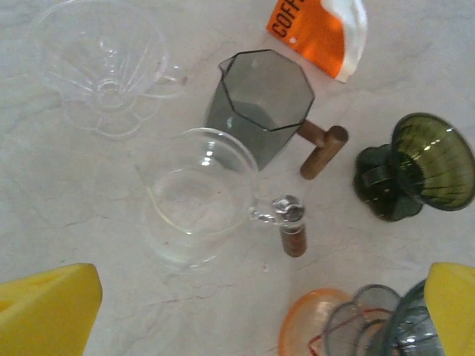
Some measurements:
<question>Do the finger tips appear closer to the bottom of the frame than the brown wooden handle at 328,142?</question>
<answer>Yes.</answer>
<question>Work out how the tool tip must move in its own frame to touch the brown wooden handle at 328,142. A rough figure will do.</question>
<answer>It's 6 centimetres to the right, 4 centimetres down and 20 centimetres forward.</answer>
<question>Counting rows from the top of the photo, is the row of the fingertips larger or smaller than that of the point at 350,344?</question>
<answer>The row number is smaller for the fingertips.</answer>
